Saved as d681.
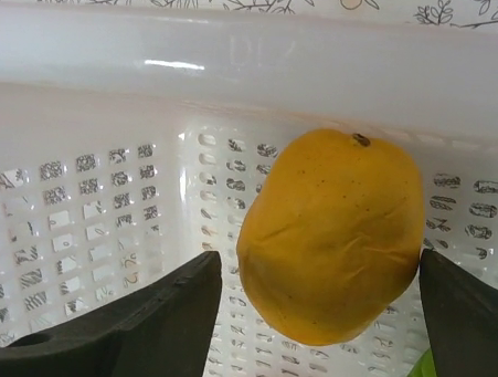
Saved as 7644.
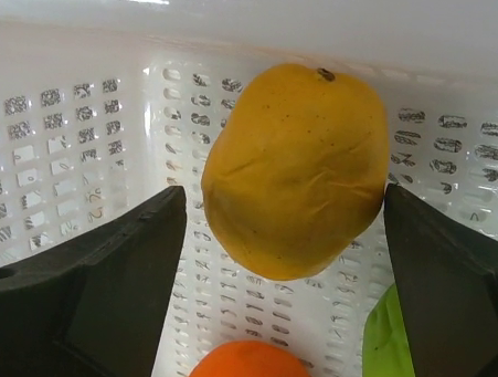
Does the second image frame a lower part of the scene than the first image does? Yes.
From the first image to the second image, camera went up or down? Down.
